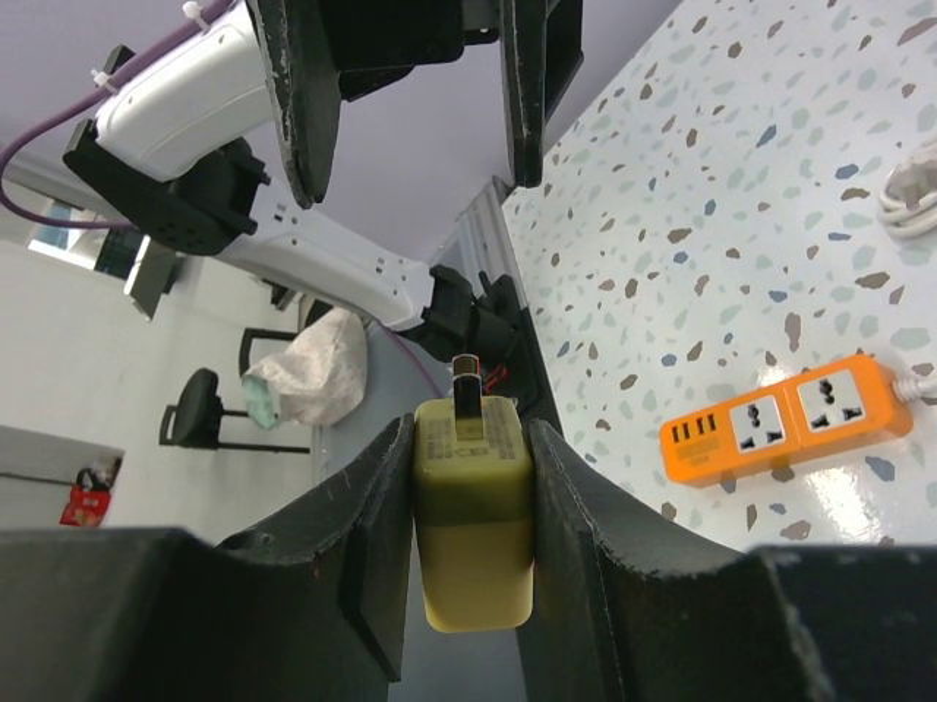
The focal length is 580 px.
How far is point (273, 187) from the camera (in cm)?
47.3
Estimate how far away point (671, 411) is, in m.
0.492
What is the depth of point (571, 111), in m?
0.784
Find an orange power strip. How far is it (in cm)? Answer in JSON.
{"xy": [835, 408], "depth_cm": 35.8}
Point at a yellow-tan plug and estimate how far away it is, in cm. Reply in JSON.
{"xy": [473, 467], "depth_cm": 12.1}
